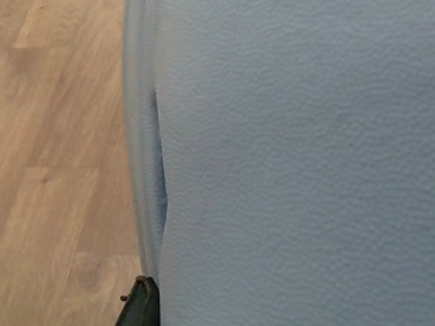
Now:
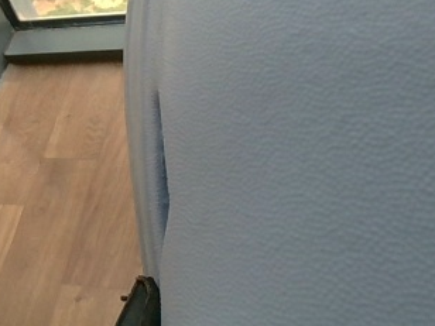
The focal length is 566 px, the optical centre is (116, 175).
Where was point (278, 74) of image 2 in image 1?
moved
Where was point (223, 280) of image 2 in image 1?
moved
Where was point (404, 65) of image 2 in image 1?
moved
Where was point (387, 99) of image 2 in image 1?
moved
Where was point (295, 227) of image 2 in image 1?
moved
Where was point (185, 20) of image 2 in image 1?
moved
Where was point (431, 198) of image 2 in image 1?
moved
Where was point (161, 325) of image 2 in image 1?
on the gripper
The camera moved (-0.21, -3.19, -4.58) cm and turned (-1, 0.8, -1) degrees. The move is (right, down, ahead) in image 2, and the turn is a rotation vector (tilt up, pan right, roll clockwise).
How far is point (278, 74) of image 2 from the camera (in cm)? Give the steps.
In image 1: it moved, so can't triangulate
Depth ≈ 6.6 cm
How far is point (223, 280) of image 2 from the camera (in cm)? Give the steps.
In image 1: it moved, so can't triangulate
Depth ≈ 7.0 cm
